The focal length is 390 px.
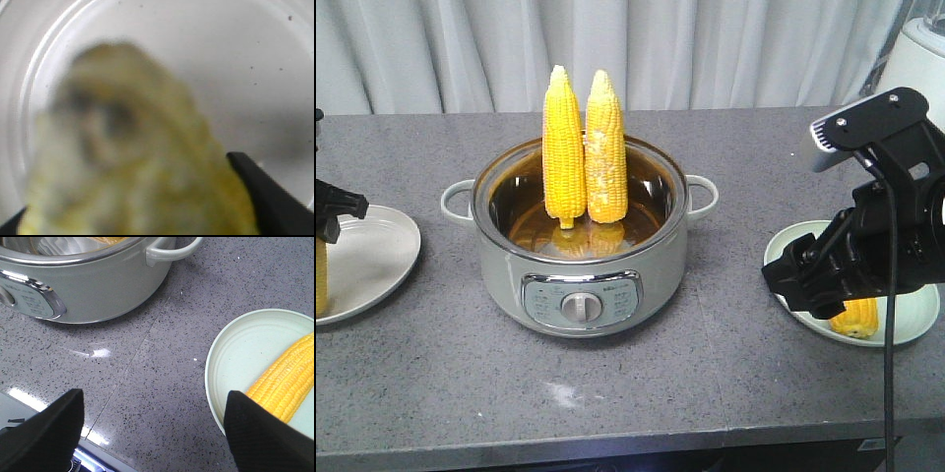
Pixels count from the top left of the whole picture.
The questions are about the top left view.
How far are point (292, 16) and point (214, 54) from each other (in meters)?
0.04

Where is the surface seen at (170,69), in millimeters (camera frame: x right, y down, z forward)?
(7, -24, 196)

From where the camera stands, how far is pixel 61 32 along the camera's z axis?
0.19 m

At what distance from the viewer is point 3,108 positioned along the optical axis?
0.19 m

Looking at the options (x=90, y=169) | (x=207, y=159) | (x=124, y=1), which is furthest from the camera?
(x=124, y=1)

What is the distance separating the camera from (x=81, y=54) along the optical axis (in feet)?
0.58

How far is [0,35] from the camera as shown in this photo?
18.4 centimetres

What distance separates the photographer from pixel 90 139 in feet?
0.21

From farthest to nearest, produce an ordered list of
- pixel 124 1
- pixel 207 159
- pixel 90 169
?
pixel 124 1 > pixel 207 159 > pixel 90 169

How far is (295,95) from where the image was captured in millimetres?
188

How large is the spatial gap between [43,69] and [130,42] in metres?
0.04

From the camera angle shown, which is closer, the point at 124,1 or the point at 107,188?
the point at 107,188

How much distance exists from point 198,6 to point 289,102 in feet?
0.21

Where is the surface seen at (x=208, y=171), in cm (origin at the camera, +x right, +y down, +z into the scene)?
(1.1, 1.1, 8.5)

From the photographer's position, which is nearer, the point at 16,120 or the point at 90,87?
the point at 90,87

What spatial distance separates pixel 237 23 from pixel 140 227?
14.1 centimetres

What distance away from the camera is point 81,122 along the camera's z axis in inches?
2.52

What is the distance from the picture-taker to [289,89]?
189 mm

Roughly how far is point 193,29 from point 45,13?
0.07 metres

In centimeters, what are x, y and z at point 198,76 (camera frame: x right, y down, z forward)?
(2.1, -2.0, 19.5)

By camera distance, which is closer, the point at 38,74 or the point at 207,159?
the point at 207,159

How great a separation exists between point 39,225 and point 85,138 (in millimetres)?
27

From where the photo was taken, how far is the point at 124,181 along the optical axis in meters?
0.07
